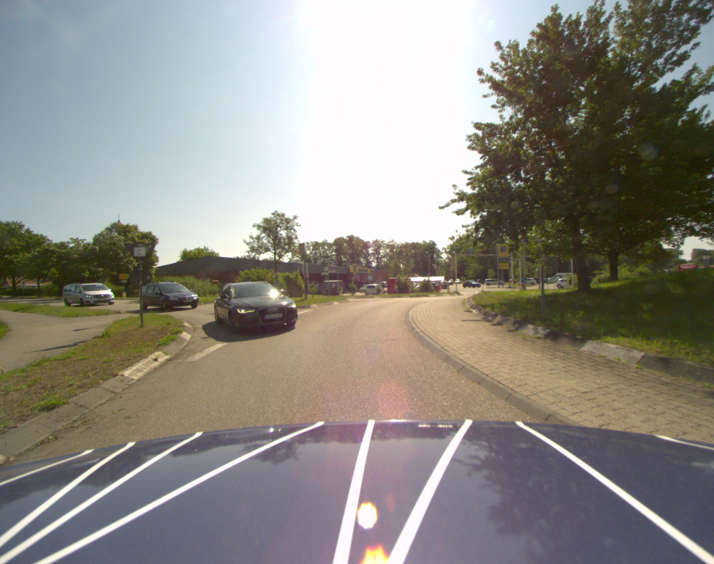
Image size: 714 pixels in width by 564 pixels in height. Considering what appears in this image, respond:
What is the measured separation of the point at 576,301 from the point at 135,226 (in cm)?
5895

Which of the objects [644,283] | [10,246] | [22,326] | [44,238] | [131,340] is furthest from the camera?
[44,238]

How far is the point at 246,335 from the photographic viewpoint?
8.84 m

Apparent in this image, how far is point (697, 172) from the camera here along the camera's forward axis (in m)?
6.87

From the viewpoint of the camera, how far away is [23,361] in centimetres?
706

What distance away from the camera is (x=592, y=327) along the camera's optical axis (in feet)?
20.3

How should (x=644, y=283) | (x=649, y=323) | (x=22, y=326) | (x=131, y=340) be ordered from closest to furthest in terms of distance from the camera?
1. (x=649, y=323)
2. (x=131, y=340)
3. (x=644, y=283)
4. (x=22, y=326)

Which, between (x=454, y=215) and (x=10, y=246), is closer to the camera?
(x=454, y=215)

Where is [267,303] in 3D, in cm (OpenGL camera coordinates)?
(-258, -62, -852)

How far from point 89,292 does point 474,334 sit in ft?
97.2

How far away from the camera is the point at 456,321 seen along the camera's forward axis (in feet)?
27.2

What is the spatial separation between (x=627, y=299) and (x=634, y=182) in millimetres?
3396

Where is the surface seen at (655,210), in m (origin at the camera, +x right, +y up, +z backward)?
(7.16, 1.72, -6.46)

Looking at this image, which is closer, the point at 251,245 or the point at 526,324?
the point at 526,324

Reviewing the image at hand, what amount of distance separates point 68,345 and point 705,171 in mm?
17942

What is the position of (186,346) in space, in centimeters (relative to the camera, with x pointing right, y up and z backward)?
(-454, -172, -799)

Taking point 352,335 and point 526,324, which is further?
point 352,335

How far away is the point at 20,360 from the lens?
7.18 m

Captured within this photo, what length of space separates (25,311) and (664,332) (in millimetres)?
30552

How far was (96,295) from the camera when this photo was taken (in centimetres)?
2392

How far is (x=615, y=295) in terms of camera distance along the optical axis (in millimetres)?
9012

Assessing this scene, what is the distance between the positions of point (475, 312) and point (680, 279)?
24.5 feet

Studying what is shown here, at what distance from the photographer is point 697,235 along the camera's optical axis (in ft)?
44.7
